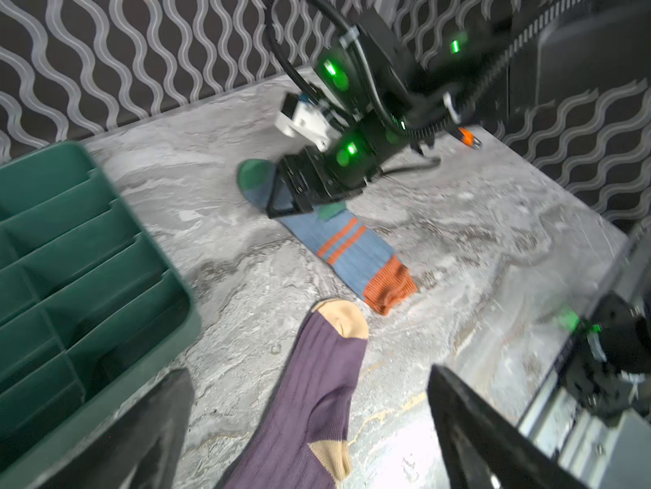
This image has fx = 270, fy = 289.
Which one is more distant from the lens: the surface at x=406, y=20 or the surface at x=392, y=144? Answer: The surface at x=406, y=20.
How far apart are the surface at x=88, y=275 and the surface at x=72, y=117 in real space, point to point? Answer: ~33.4 centimeters.
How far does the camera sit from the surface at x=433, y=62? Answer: ~24.4 centimeters.
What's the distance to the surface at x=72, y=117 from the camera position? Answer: ~44.4 centimeters.
